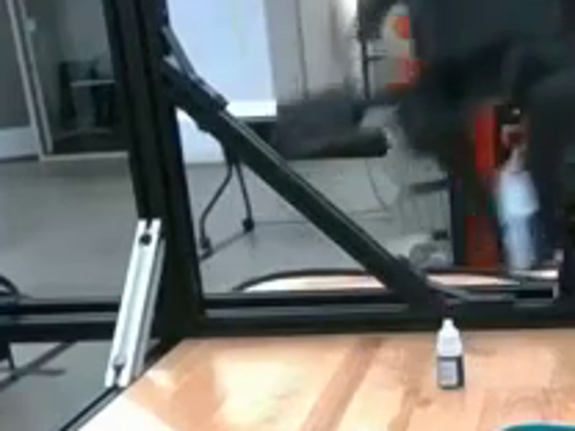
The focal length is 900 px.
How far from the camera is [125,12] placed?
822mm

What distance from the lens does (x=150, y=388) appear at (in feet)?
2.458

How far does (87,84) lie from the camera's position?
4.966 meters

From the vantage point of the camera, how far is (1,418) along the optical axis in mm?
3689

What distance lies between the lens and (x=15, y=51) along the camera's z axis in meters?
4.983

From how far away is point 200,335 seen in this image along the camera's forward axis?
86.9 cm

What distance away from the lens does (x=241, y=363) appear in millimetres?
783

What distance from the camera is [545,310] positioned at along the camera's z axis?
766mm
